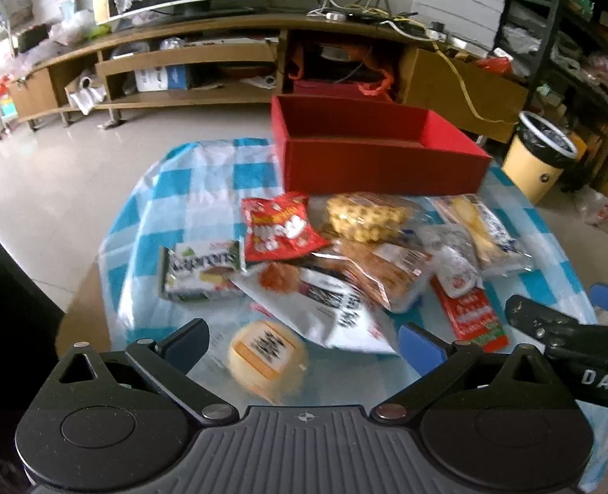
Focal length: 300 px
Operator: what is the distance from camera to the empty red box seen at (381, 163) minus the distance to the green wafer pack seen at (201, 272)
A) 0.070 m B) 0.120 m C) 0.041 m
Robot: A
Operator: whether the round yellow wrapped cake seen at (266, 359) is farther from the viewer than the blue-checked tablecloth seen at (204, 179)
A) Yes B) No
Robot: B
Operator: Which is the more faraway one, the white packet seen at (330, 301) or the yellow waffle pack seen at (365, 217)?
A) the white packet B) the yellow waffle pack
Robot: B
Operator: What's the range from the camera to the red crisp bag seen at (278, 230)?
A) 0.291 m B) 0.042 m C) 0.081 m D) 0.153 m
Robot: A
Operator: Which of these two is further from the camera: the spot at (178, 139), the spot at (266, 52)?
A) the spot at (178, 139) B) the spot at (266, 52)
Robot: A
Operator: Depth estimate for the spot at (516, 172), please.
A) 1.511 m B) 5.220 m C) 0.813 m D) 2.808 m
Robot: C
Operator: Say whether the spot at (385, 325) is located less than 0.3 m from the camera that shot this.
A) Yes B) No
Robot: A
